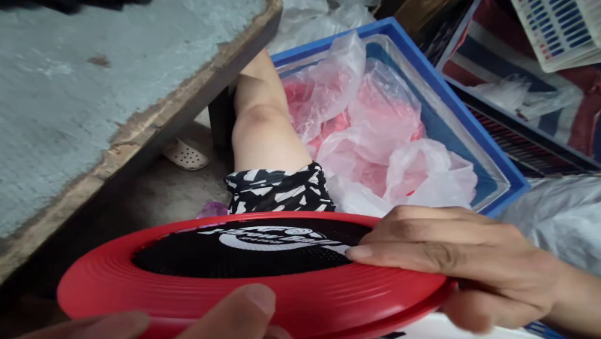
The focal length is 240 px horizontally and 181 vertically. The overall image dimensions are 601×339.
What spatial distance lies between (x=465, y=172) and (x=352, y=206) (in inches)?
14.74

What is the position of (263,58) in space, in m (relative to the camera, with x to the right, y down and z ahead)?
(-0.086, -0.323, 0.585)

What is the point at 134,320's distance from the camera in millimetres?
97

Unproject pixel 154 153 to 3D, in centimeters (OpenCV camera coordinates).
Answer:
(-18.6, -2.6, 29.4)

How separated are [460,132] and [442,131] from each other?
7.1 centimetres

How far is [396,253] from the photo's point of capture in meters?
0.118

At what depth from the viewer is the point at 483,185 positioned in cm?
92.4

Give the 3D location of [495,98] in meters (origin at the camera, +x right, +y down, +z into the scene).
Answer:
(0.841, -0.391, 1.169)

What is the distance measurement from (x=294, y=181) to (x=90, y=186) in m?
0.266

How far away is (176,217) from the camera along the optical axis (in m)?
0.830

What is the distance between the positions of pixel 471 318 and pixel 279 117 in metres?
0.434

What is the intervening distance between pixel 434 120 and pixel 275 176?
751 mm

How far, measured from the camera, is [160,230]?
256 millimetres

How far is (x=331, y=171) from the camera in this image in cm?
55.7

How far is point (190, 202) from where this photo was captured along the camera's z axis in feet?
2.824

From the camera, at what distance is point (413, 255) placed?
11.7 cm

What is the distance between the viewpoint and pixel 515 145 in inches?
39.74

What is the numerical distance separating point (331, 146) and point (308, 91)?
22.1 centimetres
